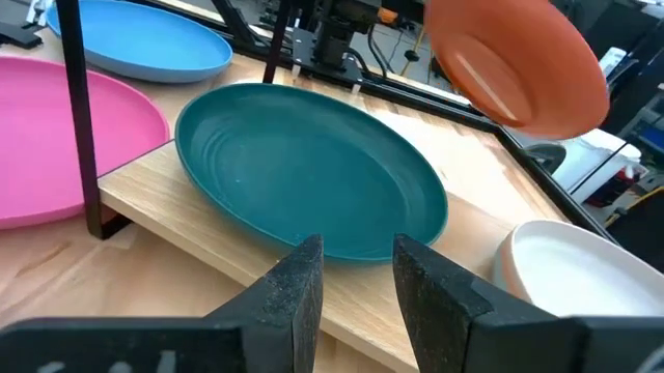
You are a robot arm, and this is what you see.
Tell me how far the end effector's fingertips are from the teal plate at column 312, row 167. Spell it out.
Seven inches
